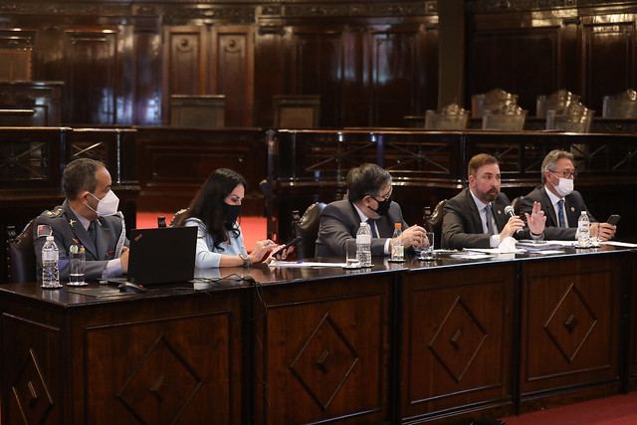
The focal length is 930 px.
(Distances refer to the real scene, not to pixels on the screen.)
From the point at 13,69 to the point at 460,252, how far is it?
32.6ft

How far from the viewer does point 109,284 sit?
3779mm

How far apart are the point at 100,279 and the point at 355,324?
1143mm

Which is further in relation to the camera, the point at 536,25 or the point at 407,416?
the point at 536,25

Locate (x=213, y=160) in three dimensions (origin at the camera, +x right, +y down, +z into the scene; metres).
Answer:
(-1.40, -0.69, 12.36)

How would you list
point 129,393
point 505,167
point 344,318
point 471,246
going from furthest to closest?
point 505,167 > point 471,246 > point 344,318 > point 129,393

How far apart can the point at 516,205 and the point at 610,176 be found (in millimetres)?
3044

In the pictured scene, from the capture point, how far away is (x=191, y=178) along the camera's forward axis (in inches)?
489

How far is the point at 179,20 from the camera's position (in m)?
14.2

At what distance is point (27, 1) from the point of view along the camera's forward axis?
545 inches

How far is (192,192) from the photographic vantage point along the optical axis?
12.3 metres

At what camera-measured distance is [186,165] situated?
12422mm

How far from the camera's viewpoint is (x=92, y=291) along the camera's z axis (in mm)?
3584

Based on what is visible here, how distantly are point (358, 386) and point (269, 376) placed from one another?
52 cm

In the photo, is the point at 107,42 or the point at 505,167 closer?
the point at 505,167

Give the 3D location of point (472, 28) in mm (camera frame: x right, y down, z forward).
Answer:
(2313, -2770, 13953)

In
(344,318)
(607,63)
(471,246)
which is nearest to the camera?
(344,318)

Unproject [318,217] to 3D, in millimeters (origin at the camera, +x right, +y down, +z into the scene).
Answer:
(3, 28, 5137)

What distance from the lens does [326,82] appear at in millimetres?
14336

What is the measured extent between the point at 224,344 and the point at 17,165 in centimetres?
401

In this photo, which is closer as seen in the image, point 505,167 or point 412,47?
point 505,167

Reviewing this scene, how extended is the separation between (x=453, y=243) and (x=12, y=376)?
2633 mm

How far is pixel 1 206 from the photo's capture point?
696cm
